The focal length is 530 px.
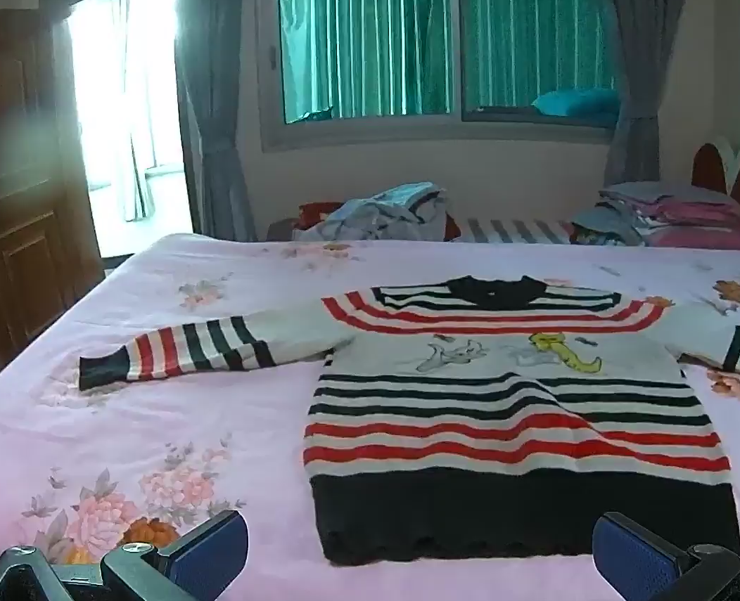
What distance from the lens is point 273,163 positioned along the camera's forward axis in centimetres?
238.1

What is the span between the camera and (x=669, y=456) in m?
0.434

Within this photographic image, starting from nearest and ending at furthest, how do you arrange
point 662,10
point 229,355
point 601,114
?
point 229,355, point 662,10, point 601,114

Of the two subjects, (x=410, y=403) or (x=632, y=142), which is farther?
(x=632, y=142)

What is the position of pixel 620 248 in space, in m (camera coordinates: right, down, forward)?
(0.524, -0.126, 1.028)

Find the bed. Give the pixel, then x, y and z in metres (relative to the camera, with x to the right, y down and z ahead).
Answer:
(177, 424), at (-0.215, 0.130, 0.545)

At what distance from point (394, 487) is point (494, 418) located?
0.143 metres

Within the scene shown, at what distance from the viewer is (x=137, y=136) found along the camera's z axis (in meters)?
3.757

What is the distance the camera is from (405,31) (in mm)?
2314

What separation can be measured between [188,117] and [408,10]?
3.710 ft

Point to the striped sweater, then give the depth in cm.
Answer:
[515, 410], 52.7 cm

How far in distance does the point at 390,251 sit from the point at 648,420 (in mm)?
655

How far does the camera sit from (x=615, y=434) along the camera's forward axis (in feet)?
1.554

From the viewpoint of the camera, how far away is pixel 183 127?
230.8 cm

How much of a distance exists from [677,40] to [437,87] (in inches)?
47.28

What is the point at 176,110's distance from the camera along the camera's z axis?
2.301 meters

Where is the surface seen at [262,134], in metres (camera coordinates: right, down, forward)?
(-0.510, -0.787, 2.360)

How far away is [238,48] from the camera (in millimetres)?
2174

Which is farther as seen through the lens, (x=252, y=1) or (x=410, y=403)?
(x=252, y=1)
